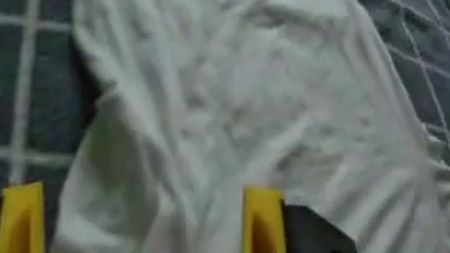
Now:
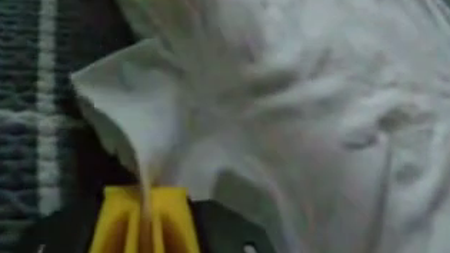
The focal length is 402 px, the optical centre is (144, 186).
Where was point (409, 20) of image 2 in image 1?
[342, 68]
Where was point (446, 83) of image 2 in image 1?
[365, 127]
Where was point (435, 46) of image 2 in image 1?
[363, 92]
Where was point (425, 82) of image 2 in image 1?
[341, 126]
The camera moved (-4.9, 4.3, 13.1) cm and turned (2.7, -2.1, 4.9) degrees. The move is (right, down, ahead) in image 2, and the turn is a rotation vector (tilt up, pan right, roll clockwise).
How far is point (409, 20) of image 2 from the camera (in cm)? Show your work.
Same point in image 1: (342, 68)
Lens distortion: too large to triangulate
Estimated depth ≈ 50.1 cm
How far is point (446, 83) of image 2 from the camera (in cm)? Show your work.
Same point in image 1: (365, 127)
Lens distortion: too large to triangulate
Estimated depth ≈ 45.8 cm
